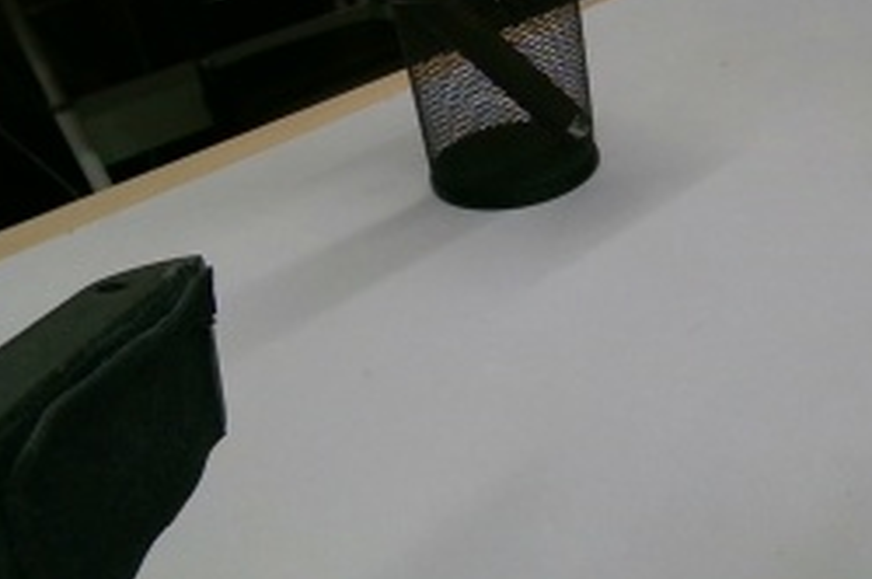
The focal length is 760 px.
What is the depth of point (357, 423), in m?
0.243
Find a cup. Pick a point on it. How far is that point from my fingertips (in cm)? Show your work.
Where the fingertips would meet: pixel (601, 296), depth ≈ 11.2 cm
Cup: pixel (504, 71), depth ≈ 31.3 cm
Ahead = object depth − fingertip depth = 31.3 − 11.2 = 20.1 cm
Right of the fingertips ≈ -2.2 cm
Down from the fingertips ≈ -9.0 cm
Distance = √(ahead² + right² + down²) = √(20.1² + (-2.2)² + (-9.0)²) = 22.1 cm
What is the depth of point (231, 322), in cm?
30.2
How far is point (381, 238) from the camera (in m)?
0.340
